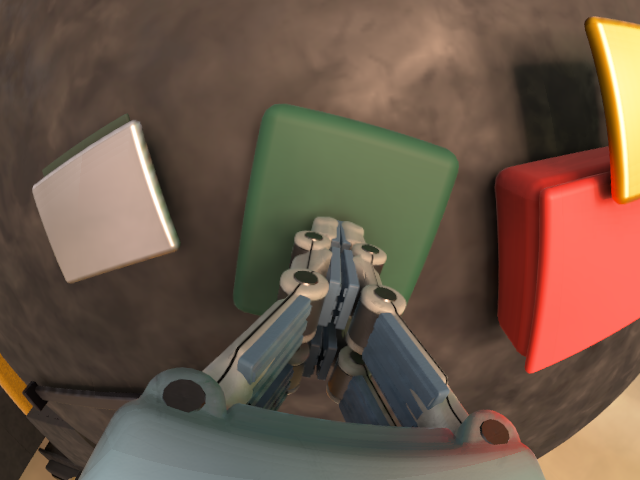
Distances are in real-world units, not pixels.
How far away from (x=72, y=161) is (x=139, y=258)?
74 millimetres

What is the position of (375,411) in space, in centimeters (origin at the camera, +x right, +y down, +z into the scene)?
(1.7, 5.3, 8.5)

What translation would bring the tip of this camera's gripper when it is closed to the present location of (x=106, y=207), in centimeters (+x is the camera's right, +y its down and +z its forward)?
(-12.5, -3.6, -0.2)

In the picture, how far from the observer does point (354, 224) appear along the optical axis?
151 mm

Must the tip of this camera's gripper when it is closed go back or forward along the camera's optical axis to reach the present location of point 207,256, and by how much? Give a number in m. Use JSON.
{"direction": "forward", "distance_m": 0.058}

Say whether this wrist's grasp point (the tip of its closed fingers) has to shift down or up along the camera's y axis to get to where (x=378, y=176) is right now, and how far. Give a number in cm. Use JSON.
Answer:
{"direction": "up", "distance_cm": 5.0}

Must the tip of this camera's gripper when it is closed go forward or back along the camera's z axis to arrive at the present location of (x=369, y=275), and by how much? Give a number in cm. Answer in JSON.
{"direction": "back", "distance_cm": 3.9}

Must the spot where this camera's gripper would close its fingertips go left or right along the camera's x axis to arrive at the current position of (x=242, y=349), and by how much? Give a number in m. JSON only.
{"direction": "left", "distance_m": 0.020}

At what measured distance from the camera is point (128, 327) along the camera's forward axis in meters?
0.237

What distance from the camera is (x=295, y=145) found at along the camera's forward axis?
0.147 m

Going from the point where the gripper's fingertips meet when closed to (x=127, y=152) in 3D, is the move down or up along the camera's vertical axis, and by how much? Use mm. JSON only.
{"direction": "up", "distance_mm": 64}

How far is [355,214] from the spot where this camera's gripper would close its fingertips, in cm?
3.6

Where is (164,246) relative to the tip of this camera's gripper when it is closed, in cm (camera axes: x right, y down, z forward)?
(-8.7, -1.4, 0.4)

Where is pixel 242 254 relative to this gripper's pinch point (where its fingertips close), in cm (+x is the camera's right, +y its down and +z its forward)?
(-4.8, -1.0, 2.5)

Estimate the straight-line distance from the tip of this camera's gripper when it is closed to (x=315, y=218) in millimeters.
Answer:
29

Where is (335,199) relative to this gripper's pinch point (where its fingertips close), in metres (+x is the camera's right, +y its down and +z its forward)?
(0.004, -0.039, 0.009)

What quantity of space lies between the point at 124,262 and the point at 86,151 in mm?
69

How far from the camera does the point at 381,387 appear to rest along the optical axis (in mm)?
81

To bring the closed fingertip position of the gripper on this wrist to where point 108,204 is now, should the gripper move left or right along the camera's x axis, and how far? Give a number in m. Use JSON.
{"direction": "left", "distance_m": 0.123}

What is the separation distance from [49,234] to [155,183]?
0.337 ft
